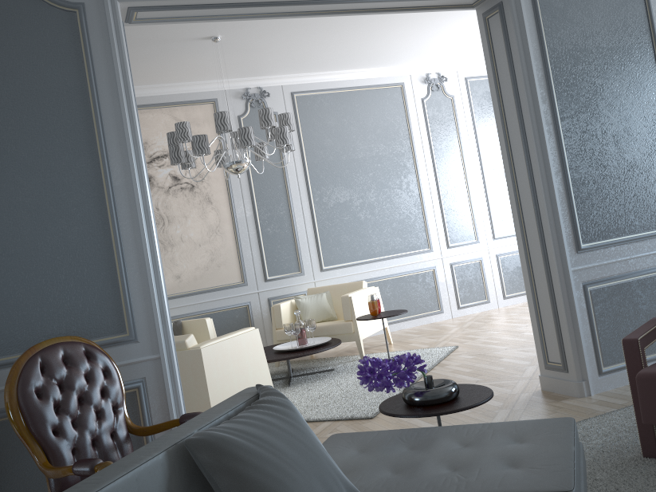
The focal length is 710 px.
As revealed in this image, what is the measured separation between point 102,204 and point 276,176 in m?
4.13

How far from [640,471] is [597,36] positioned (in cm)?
239

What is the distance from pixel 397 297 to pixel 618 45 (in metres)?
3.94

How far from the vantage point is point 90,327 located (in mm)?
2890

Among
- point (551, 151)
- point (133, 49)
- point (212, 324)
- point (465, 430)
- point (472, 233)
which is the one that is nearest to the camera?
point (465, 430)

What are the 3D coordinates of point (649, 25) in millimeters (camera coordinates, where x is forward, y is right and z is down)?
(4023, 1843, -1262)

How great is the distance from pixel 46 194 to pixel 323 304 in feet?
12.6

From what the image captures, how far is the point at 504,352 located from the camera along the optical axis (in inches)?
207

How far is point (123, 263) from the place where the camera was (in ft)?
9.65

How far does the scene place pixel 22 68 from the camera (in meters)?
2.85

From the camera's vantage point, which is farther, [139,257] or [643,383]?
[139,257]

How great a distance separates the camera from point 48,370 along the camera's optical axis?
255 cm

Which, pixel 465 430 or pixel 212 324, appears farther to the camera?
pixel 212 324

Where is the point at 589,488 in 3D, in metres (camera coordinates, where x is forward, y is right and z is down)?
(2.52, 0.92, 0.85)

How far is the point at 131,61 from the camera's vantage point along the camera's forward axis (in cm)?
571

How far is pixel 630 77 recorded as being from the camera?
3.95m

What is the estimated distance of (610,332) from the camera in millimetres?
3794

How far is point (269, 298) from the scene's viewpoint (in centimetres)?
691

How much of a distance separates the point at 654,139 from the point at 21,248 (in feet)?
10.9

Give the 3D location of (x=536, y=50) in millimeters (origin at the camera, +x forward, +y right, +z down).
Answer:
(3740, 1114, -1041)

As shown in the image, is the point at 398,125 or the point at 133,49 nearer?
the point at 133,49

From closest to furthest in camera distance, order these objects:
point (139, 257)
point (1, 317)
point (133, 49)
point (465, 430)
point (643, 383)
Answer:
1. point (465, 430)
2. point (643, 383)
3. point (1, 317)
4. point (139, 257)
5. point (133, 49)

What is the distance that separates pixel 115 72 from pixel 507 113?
2109 mm
